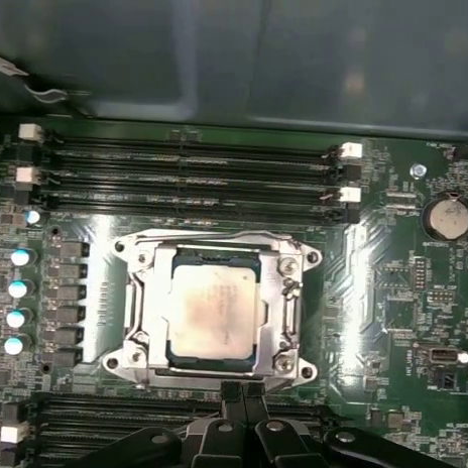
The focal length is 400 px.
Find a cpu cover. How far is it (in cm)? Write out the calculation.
Position in the image: (278, 304)
Endpoints: (201, 388), (208, 232)
Size in the image = sqrt((208 - 201)^2 + (388 - 232)^2) = 156 px
Real size ≈ 7.5 cm
Depth = focal length * real size / size in the image = 400 * 7.5 / 156 = 19.2 cm
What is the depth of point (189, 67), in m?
0.148
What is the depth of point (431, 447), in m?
0.195
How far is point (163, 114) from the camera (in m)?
0.195
